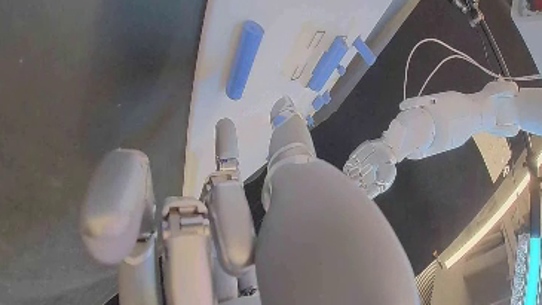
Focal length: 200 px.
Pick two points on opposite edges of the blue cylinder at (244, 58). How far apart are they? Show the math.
Physical size ≈ 4.8 cm
Edge pixels: (234, 99), (254, 23)
Apparent size = √((254 - 234)² + (99 - 23)²) = 79 px
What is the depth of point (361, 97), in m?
0.797
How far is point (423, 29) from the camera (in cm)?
53.4
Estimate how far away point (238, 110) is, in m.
0.193
